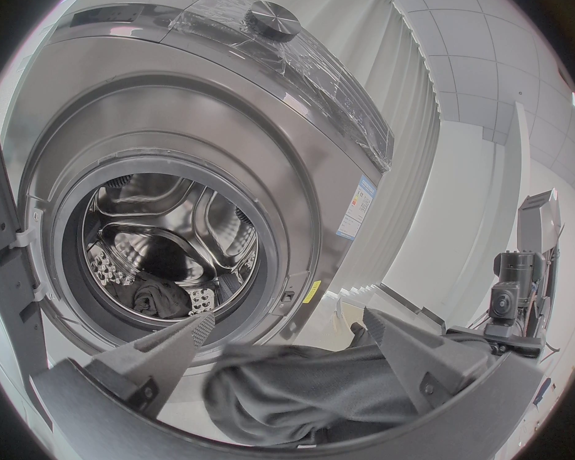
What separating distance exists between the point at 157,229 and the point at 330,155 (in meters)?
0.443

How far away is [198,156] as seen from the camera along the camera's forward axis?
13.2 centimetres

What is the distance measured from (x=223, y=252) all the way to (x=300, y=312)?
319mm

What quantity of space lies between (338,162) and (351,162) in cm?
2.6

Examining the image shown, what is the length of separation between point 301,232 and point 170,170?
6.94 inches

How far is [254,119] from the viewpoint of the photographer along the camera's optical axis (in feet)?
0.454

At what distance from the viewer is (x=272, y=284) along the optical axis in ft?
0.775

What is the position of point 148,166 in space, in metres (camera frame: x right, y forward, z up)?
(-0.123, 0.107, 0.057)

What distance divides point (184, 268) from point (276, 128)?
501 millimetres

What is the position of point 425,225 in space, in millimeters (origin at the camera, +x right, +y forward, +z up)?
(1854, 1753, 66)

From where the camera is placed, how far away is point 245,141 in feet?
0.484

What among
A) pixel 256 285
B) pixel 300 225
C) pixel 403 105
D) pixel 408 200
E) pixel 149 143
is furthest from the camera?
pixel 408 200

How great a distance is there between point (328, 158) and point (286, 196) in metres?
0.074

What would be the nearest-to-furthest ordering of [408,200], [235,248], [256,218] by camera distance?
[256,218]
[235,248]
[408,200]

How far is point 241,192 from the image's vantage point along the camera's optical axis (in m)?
0.162

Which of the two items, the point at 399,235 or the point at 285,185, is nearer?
the point at 285,185

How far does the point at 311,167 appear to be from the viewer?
0.612ft

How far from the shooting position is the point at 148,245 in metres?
0.371

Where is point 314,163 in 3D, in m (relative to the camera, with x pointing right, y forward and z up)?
(0.033, 0.186, 0.081)

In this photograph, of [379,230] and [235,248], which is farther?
[379,230]

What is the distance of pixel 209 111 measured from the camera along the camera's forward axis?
11.8 centimetres

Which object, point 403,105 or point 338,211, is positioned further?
point 403,105

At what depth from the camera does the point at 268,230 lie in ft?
0.640
